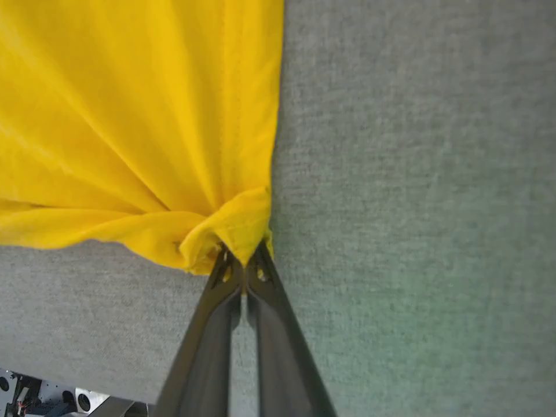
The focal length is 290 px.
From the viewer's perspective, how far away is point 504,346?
9.9 cm

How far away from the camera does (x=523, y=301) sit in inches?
3.73

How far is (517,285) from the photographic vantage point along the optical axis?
3.71 inches

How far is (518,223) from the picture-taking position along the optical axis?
91 mm

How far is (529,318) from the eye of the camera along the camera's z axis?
0.313ft

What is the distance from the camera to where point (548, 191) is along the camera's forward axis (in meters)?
0.088

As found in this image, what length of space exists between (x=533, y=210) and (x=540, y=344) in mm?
44

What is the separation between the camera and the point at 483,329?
0.099m

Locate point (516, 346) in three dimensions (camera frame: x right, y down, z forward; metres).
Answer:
(0.077, 0.044, 0.098)

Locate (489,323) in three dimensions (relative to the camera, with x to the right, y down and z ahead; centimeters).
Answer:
(6.8, 3.7, 9.8)

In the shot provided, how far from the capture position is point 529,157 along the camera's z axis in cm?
8.6

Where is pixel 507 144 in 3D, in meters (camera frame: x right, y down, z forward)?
(0.065, -0.018, 0.086)

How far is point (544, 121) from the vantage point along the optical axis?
8.4 cm
